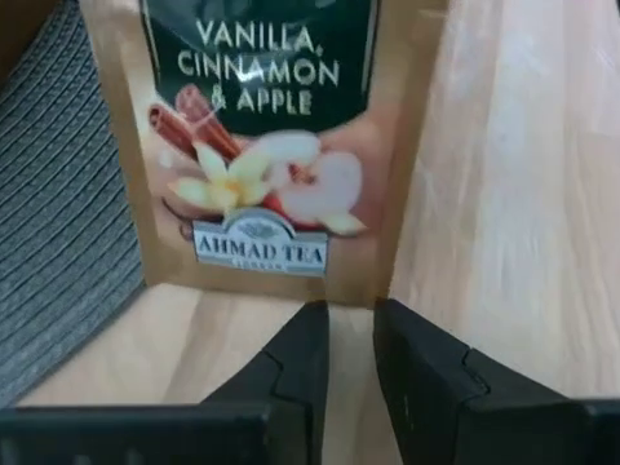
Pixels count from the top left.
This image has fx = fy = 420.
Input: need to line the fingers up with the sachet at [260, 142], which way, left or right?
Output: Left.
